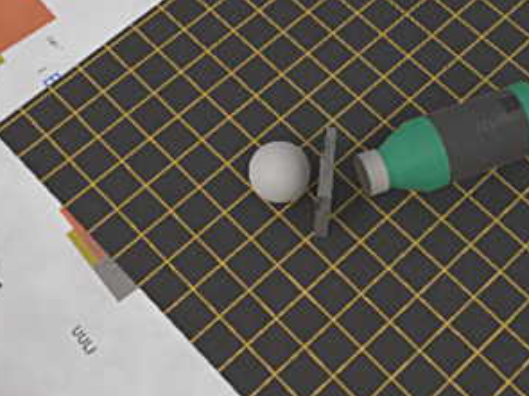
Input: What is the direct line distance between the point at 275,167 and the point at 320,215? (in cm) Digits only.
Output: 4.5
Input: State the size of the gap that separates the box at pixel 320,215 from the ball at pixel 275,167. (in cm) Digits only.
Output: 0.6
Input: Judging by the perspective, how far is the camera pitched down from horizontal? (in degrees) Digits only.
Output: 66
